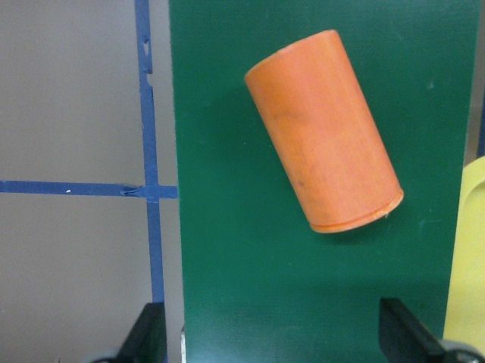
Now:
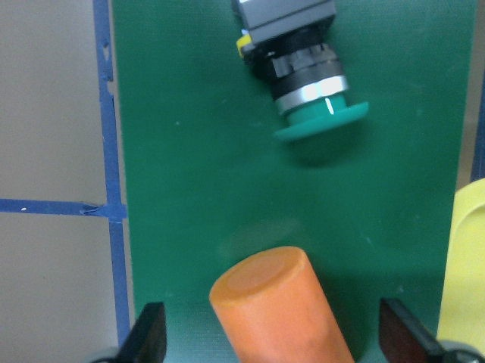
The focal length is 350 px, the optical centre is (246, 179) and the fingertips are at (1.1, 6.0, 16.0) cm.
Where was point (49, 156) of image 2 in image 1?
[93, 142]
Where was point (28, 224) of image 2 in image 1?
[72, 205]
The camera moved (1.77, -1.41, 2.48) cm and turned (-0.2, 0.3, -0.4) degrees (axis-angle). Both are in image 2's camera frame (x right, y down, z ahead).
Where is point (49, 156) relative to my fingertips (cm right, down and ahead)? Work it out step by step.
Same point in image 1: (93, 142)
Lens distortion: small
Without the rotation = (93, 142) rotated by (0.2, -0.3, 0.4) degrees = (91, 140)
Shift in x = 91 - 49 = 42 px
Pixels from centre = 91 - 246 = -155 px
Depth = (focal length · move right - pixels from centre · move ahead) / shift = (350 · 1.77 - (-155) · 2.48) / 42 = (619.5 - (-384.4)) / 42 = 1003.9 / 42 = 23.9 cm
Right of the camera = (x - centre x) · depth / focal length = (49 - 246) · 23.9 / 350 = -13.5 cm
Down from the camera = (y - centre y) · depth / focal length = (156 - 179) · 23.9 / 350 = -1.6 cm
From the fingertips = (right, down, depth) - fingertips = (-13.5, -1.6, 23.9) - (1.1, 6.0, 16.0) = (-14.6, -7.6, 7.9) cm
Between the fingers? no
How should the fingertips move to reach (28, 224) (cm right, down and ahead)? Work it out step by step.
Same point in image 1: (72, 205)
Lens distortion: small
Without the rotation = (72, 205) rotated by (0.2, -0.3, 0.4) degrees = (70, 203)
Shift in x = 70 - 28 = 42 px
Pixels from centre = 70 - 246 = -176 px
Depth = (focal length · move right - pixels from centre · move ahead) / shift = (350 · 1.77 - (-176) · 2.48) / 42 = (619.5 - (-436.48)) / 42 = 1055.98 / 42 = 25.1 cm
Right of the camera = (x - centre x) · depth / focal length = (28 - 246) · 25.1 / 350 = -15.6 cm
Down from the camera = (y - centre y) · depth / focal length = (224 - 179) · 25.1 / 350 = 3.2 cm
From the fingertips = (right, down, depth) - fingertips = (-15.6, 3.2, 25.1) - (1.1, 6.0, 16.0) = (-16.7, -2.8, 9.1) cm
Between the fingers? no
